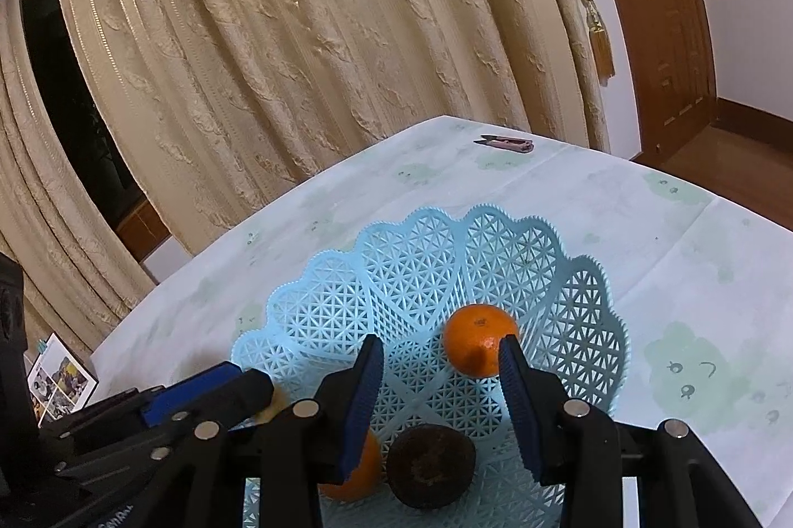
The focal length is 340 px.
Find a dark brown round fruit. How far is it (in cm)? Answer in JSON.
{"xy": [430, 462], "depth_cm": 12.6}
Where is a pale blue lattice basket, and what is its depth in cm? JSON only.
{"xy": [409, 274], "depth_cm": 22.9}
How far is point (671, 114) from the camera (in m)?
1.329
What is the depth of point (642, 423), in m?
0.123
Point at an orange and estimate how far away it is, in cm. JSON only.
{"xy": [476, 327], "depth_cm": 16.1}
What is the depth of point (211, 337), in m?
0.321
